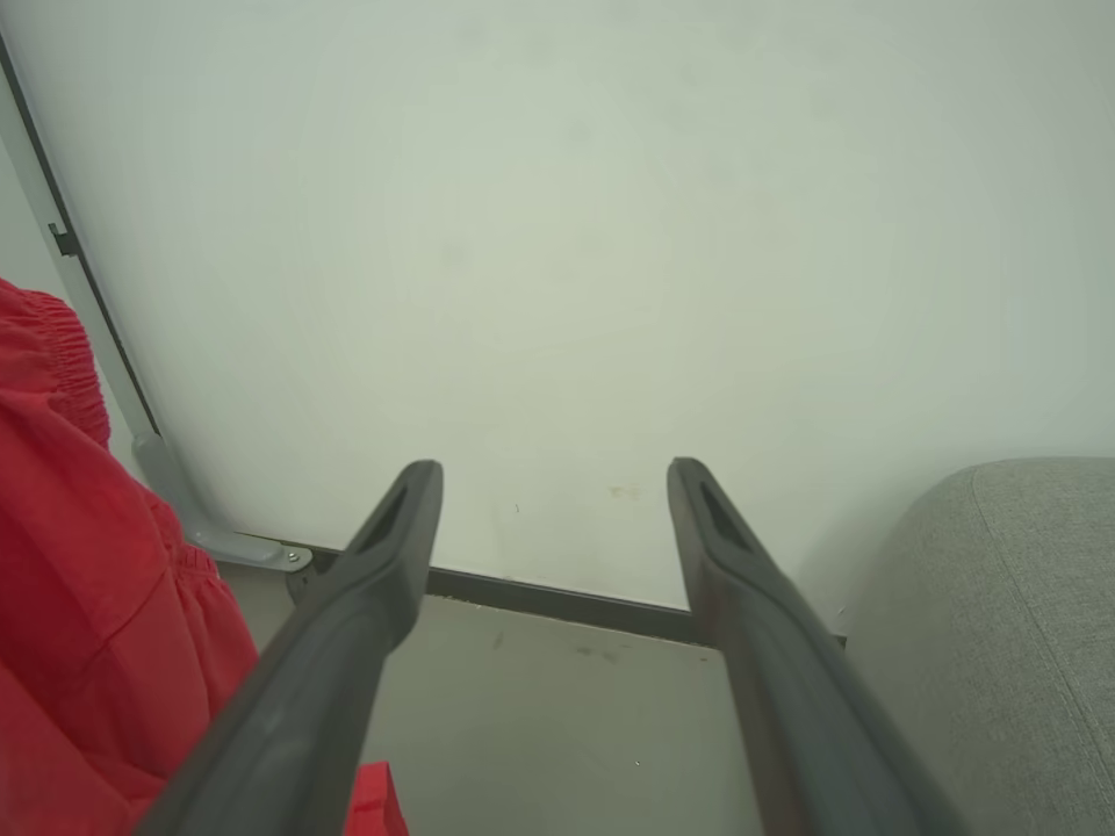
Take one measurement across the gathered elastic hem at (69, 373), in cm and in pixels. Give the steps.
Physical size ≈ 5.5 cm
Edges: (39, 292), (94, 440)
Size in the image = √((94 − 39)² + (440 − 292)²) = 158 px
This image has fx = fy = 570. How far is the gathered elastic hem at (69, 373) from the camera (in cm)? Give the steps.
Distance = focal length × physical size ÷ size in the image = 570 × 5.5 ÷ 158 = 19.8 cm
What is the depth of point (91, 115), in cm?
55.6
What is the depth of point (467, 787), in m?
0.55
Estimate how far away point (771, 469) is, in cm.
53.8
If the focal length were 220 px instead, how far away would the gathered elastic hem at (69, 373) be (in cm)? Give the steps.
Distance = focal length × physical size ÷ size in the image = 220 × 5.5 ÷ 158 = 7.7 cm
